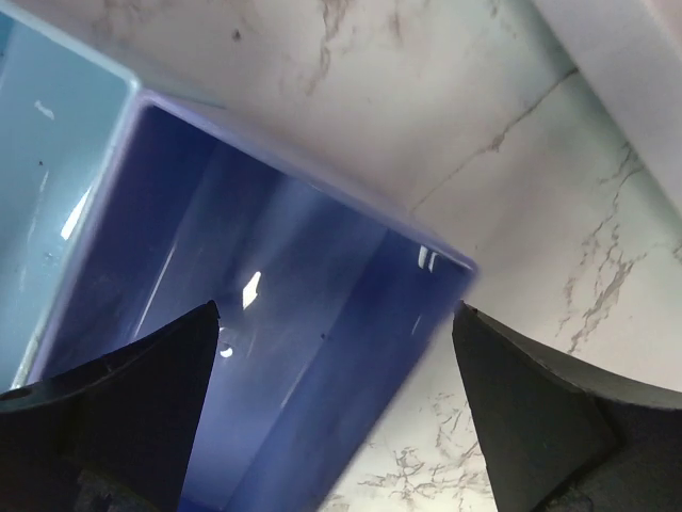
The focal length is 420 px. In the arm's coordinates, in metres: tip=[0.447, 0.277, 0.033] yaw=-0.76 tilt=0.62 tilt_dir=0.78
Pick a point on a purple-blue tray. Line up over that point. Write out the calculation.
Purple-blue tray: pixel (266, 320)
Where the gripper would land: (333, 301)
Gap right in the image ≈ -0.026 m
Gap up in the image ≈ -0.008 m
Image right, in the arm's axes = (cos(yaw), sin(yaw)) = (cos(-0.76), sin(-0.76)) = (0.725, -0.689)
Image up, in the arm's axes = (-sin(yaw), cos(yaw)) = (0.689, 0.725)
Move = gap right × image right + gap up × image up = -0.026 × (0.725, -0.689) + (-0.008) × (0.689, 0.725) = (-0.024, 0.012) m
New position = tip + move = (0.447, 0.277) + (-0.024, 0.012) = (0.423, 0.289) m
Distance to move = √((-0.024)² + 0.012²) = 0.027 m
Lined up already (within 0.02 m)? 0.027 ≥ 0.02, so no
